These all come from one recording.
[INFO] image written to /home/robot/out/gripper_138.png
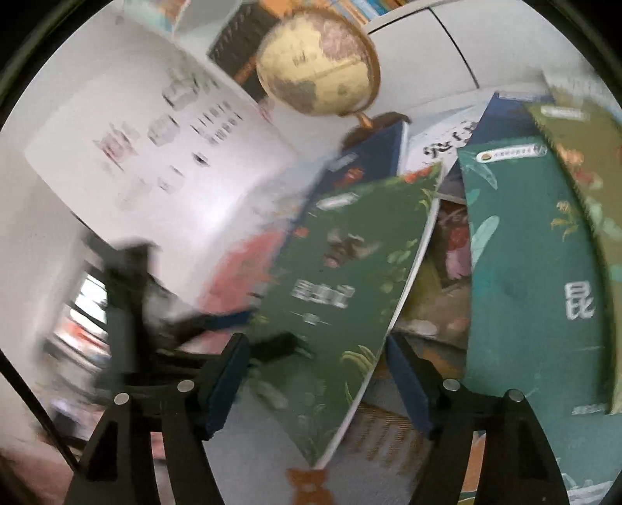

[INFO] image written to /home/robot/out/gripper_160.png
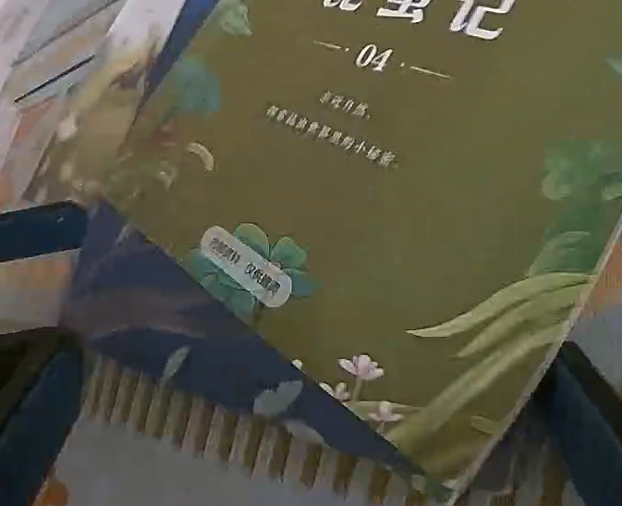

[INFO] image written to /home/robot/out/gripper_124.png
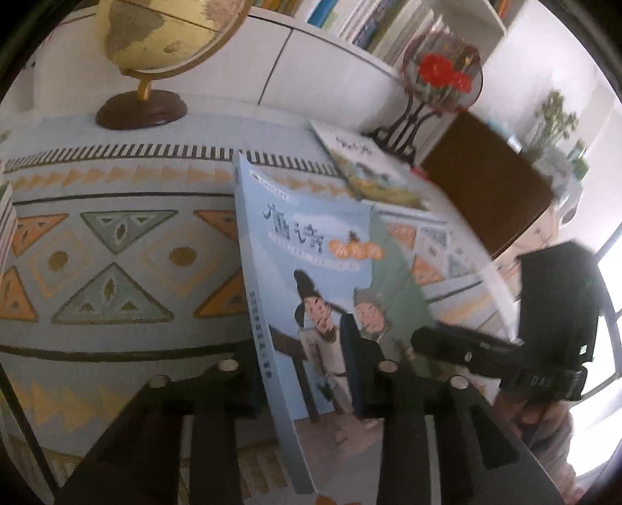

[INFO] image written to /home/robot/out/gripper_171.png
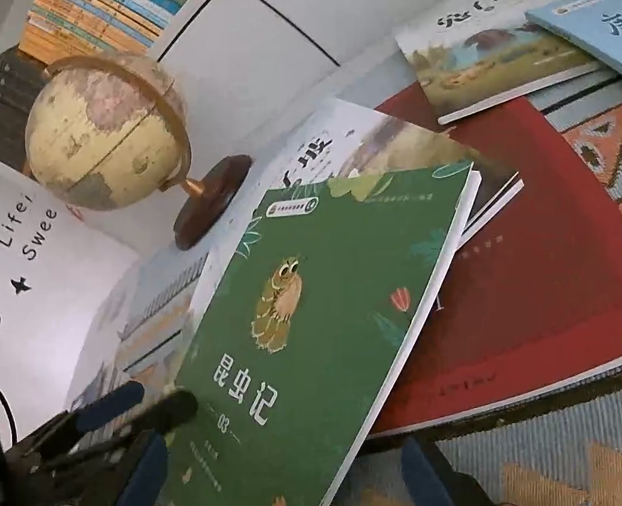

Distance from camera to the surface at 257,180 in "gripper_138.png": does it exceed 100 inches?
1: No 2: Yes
1
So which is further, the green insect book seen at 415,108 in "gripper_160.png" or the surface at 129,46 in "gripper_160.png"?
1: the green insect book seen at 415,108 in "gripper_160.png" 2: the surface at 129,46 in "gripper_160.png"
2
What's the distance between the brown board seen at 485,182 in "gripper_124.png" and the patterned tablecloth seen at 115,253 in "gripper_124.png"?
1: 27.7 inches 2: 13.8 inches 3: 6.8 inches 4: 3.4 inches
1
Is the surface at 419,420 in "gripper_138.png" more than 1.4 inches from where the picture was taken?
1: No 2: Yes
2
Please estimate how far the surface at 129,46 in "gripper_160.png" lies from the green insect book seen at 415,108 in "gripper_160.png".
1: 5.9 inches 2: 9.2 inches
2
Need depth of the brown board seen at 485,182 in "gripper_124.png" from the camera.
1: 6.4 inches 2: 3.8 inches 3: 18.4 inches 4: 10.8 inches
3
